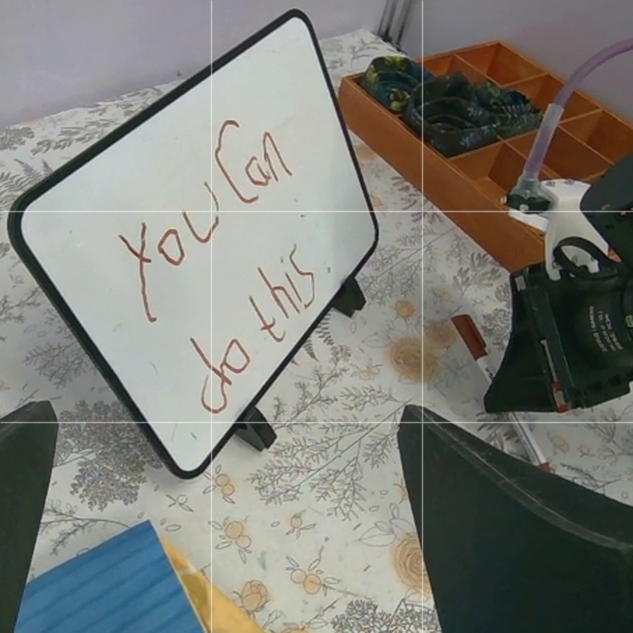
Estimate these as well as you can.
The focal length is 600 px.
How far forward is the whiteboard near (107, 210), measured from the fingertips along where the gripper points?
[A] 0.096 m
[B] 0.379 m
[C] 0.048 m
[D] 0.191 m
D
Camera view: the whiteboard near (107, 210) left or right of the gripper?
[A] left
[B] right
A
